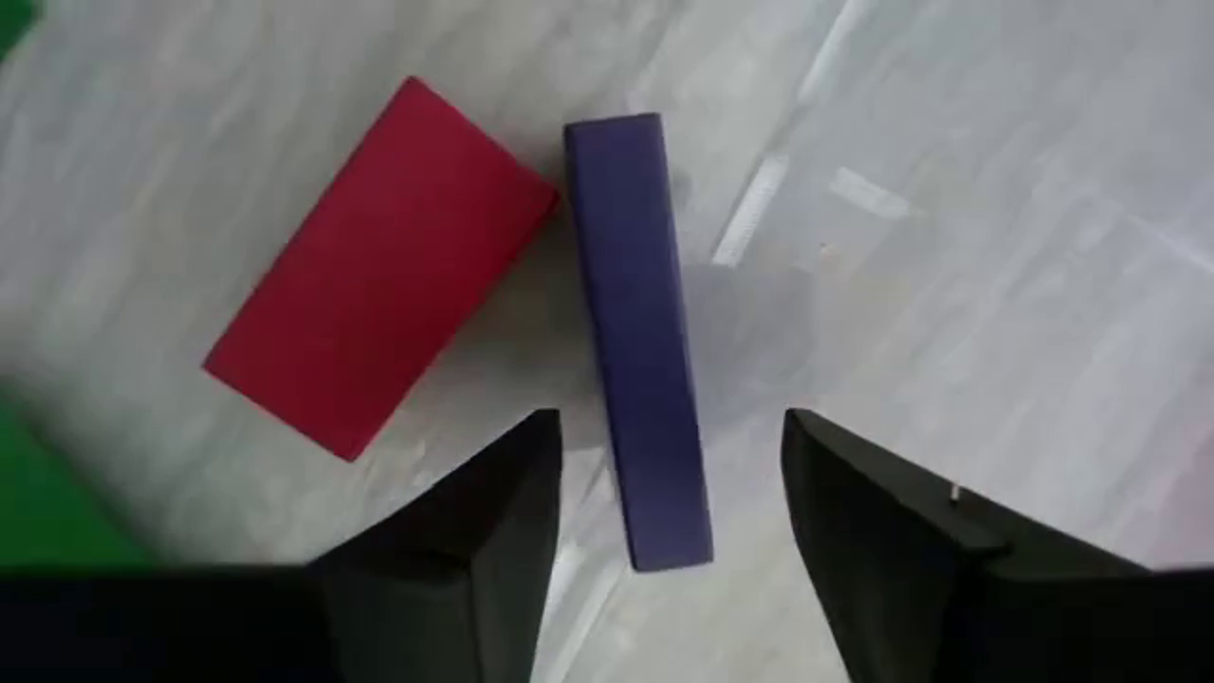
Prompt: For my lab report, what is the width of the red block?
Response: approx. 0.029 meters

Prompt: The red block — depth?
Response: approx. 0.103 meters

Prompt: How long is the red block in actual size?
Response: approx. 0.059 meters

